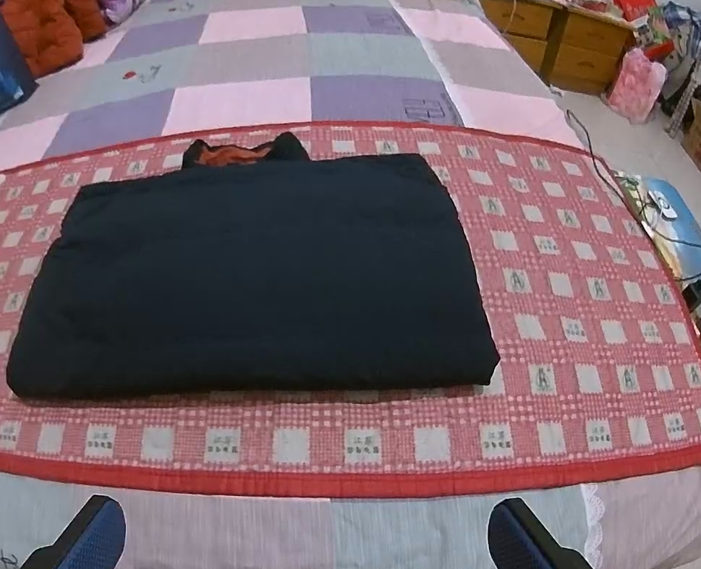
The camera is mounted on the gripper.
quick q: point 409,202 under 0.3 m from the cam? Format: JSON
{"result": false}
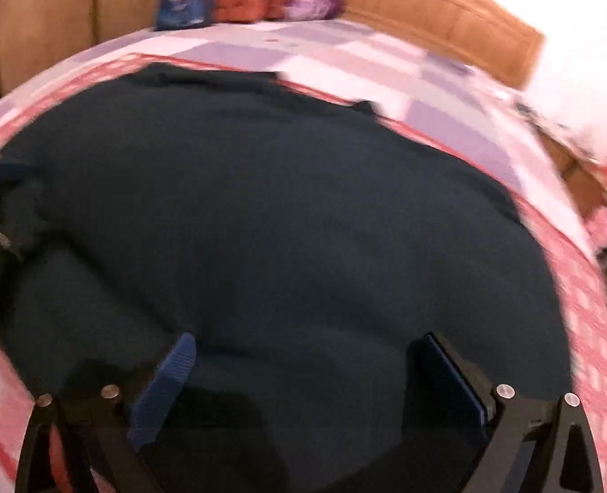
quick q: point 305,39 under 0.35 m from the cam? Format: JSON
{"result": false}
